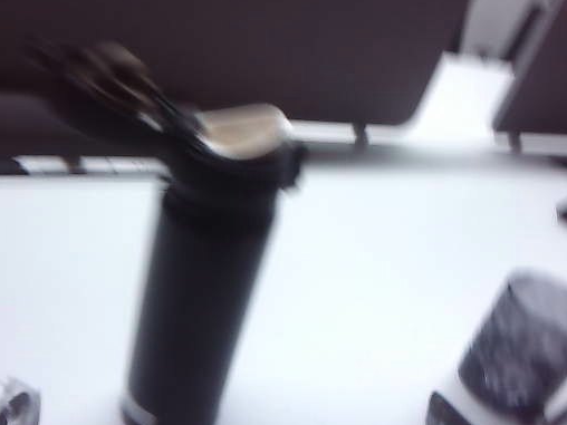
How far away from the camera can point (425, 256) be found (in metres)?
0.592

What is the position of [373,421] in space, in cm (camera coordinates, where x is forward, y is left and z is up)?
(36.9, -6.5, -15.0)

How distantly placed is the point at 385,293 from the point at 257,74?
14.30 inches

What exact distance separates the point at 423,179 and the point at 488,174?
165 millimetres

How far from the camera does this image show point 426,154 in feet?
2.922

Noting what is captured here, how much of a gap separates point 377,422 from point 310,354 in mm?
72

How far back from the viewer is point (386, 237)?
60.8cm

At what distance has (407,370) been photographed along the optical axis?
1.384 ft

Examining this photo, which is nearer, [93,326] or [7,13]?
[93,326]

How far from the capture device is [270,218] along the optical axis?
0.811ft

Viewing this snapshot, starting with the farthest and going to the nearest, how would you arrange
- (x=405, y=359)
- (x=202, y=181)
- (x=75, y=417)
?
(x=405, y=359), (x=75, y=417), (x=202, y=181)

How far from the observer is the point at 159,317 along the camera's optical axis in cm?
26.0

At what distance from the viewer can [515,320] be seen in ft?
1.223

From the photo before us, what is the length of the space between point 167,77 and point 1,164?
22.8 cm

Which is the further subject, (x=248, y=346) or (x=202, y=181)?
(x=248, y=346)

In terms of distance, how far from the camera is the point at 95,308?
1.293 ft

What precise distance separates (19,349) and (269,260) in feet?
0.775

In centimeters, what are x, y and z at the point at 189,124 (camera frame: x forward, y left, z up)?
(22.8, 4.3, 4.0)

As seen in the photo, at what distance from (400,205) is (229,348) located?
0.454 meters

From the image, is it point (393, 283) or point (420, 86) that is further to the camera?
point (420, 86)

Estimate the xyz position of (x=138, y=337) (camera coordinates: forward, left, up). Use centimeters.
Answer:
(28.0, 8.0, -6.9)

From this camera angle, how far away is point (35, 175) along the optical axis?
530mm

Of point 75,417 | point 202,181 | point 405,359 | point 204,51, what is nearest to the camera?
point 202,181
